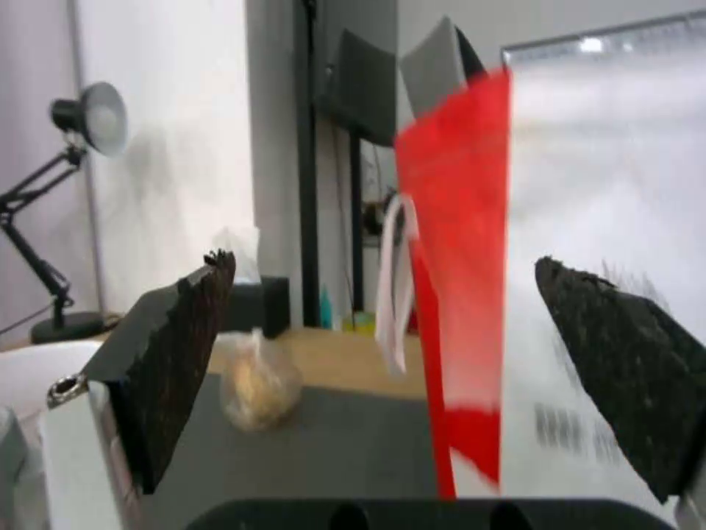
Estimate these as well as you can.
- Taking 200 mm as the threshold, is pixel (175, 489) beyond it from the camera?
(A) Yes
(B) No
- A
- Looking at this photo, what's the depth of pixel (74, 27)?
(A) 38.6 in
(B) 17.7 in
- A
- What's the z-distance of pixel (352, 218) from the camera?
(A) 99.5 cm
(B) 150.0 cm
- B
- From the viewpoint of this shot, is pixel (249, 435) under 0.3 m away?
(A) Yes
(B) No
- B
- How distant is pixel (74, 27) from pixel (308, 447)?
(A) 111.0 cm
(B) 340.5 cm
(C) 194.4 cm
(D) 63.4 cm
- A
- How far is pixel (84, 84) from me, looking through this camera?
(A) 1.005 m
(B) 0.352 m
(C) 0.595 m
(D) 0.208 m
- A
